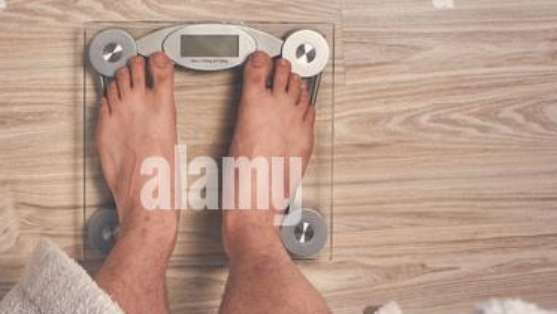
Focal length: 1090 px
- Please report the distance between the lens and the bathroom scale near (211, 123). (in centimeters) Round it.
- approx. 138 centimeters
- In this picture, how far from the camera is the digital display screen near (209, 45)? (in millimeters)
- approx. 1357 millimeters
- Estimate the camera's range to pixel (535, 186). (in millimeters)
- approx. 1381 millimeters
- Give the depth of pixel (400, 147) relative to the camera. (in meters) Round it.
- approx. 1.37 meters
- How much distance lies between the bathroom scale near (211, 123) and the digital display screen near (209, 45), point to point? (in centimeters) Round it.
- approx. 10 centimeters
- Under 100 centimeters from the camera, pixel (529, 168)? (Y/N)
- N
